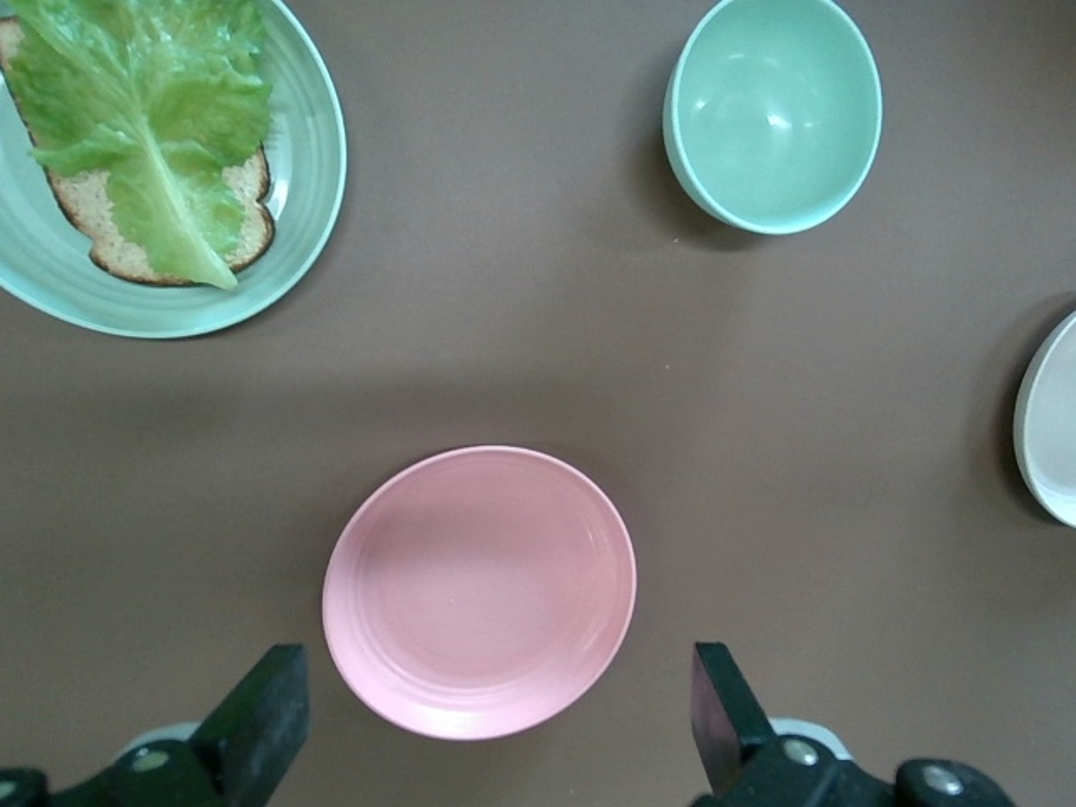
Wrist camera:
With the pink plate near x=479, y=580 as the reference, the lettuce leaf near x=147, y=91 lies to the left in the picture.
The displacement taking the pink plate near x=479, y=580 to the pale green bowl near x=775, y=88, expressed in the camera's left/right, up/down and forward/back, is 7.3 inches right, 12.3 inches up and 1.3 inches back.
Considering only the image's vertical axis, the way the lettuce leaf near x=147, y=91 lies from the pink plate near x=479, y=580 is up.
